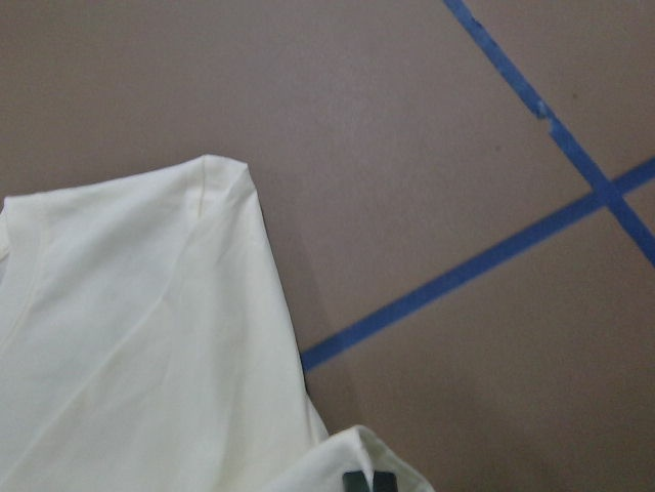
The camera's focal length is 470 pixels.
Find the depth of point (407,296). 25.3 cm, roughly.
So how far away from us is point (627,98) in this picture? The camera is 27.0 cm from point (627,98).
Tell me if point (255,295) is nearer to the camera than 40 cm. Yep
Need to know if point (320,258) is further from the camera than point (13,71). Nope
How much is the distance from point (538,420) to point (627,98)? It's about 18.7 cm.
Point (538,420) is how far from the camera? Depth: 22.6 cm.
the camera and point (575,278) less than 43 cm apart? Yep
